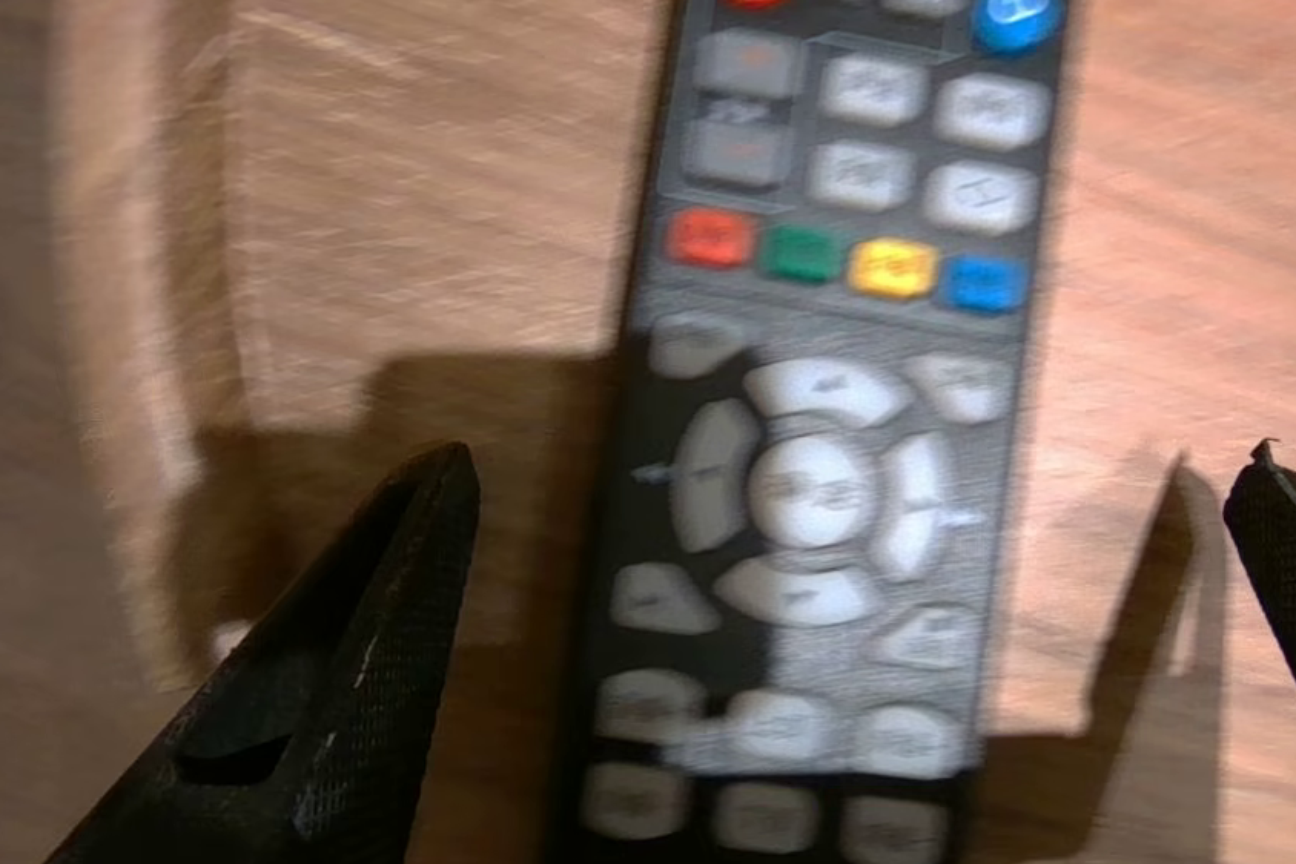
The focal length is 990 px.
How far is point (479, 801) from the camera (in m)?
0.123
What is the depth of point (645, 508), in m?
0.112
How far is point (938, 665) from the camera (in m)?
0.113
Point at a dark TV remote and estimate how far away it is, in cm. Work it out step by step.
Location: (779, 648)
Edge pixels: (603, 472), (1001, 528)
Span in the image = √((1001 − 603)² + (528 − 472)²) = 402 px
Physical span ≈ 4.6 cm
Depth = focal length × physical span / span in the image = 990 × 4.6 / 402 = 11.3 cm
